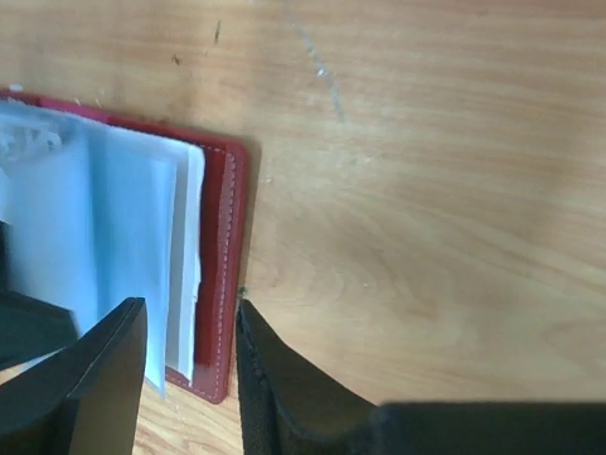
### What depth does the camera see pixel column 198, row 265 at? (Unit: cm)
approx. 18.3 centimeters

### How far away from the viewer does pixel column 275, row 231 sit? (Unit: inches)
approx. 7.1 inches

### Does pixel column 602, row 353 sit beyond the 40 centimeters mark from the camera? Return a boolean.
false

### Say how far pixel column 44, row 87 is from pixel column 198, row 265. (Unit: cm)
approx. 10.2 centimeters

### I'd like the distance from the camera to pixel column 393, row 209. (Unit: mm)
approx. 161 millimeters

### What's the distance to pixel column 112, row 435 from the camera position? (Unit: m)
approx. 0.094 meters

